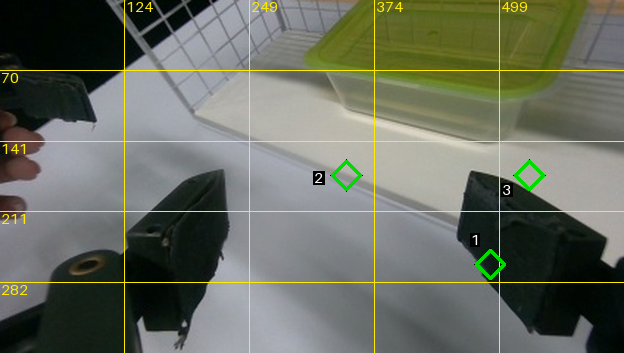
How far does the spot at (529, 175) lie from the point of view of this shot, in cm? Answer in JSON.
{"result_cm": 18.4}
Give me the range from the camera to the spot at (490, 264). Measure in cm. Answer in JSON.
{"result_cm": 8.3}
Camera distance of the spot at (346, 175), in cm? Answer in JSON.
{"result_cm": 22.2}
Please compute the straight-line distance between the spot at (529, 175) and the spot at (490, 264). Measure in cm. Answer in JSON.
{"result_cm": 13.1}
